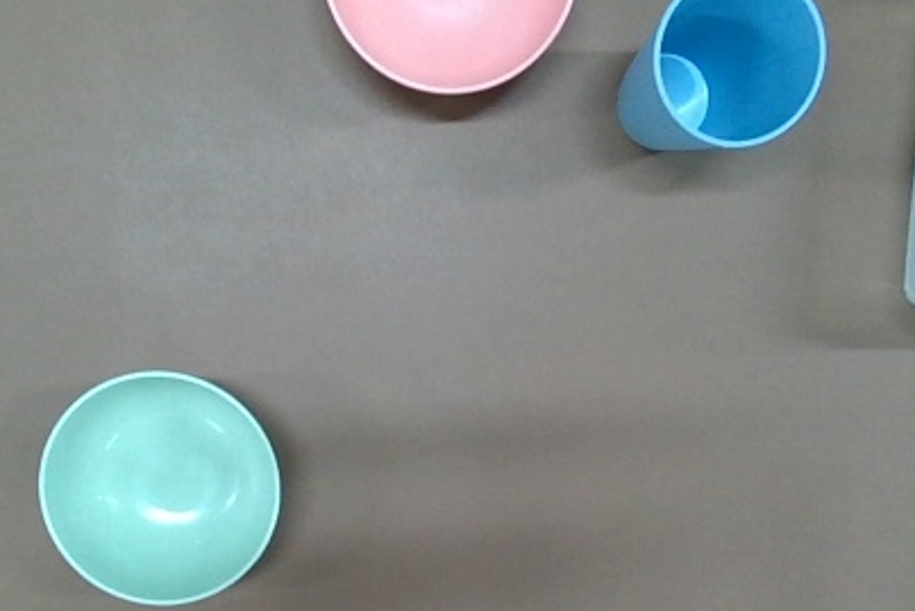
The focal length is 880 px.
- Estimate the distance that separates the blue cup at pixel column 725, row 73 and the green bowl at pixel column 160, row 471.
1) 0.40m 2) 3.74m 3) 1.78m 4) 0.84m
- 1)
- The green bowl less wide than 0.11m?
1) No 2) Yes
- 1)
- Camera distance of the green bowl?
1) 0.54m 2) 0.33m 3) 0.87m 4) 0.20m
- 1)
